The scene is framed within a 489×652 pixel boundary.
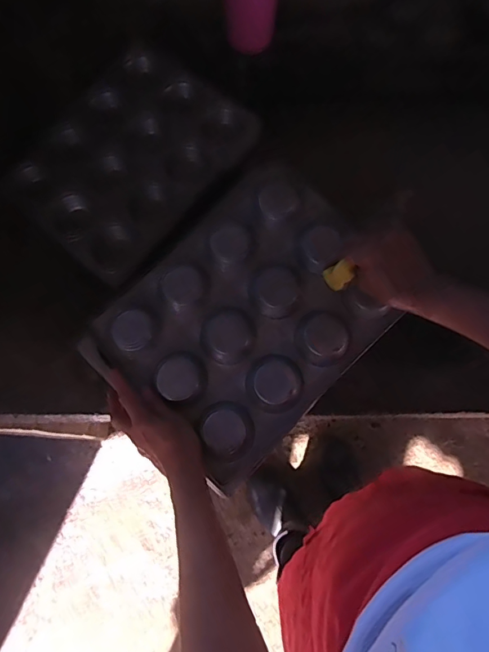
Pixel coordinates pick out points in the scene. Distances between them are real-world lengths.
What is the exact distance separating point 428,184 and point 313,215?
1.255ft

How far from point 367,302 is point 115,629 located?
3.896 ft

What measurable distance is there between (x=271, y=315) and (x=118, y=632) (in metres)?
1.127

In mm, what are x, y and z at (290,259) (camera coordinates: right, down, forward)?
(56, -80, 534)

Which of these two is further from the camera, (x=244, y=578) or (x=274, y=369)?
(x=244, y=578)

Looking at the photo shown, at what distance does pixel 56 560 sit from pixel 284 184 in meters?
1.218

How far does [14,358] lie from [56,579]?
94.0 cm

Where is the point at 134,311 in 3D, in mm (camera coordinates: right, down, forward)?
(-126, -17, 514)

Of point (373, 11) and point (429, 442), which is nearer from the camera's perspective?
point (373, 11)

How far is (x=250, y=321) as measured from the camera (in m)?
0.525

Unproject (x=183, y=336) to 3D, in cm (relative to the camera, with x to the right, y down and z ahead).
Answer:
(-7.1, 1.2, 51.6)

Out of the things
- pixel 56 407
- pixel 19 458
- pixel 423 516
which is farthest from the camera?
pixel 19 458

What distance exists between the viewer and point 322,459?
126.9 centimetres

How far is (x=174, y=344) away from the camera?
514mm

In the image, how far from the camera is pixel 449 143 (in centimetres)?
77.4

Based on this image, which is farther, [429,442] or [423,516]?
[429,442]

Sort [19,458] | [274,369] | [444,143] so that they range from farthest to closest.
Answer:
[19,458] > [444,143] > [274,369]

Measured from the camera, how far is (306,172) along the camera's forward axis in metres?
0.822

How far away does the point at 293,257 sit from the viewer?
53.5cm

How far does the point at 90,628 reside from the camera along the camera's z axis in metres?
1.189

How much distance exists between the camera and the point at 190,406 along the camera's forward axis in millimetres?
500

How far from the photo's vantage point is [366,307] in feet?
1.674

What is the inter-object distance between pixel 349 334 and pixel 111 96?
493mm
